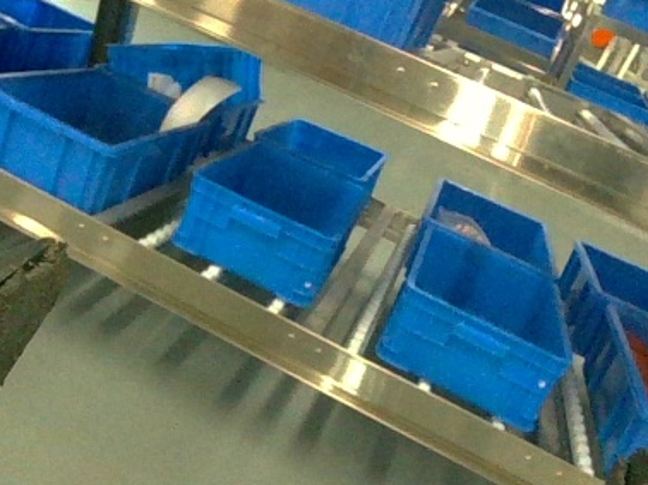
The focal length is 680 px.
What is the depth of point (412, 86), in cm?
106.8
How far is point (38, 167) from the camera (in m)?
1.313
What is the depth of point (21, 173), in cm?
133.8
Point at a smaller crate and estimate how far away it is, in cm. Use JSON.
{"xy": [477, 329], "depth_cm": 117.0}
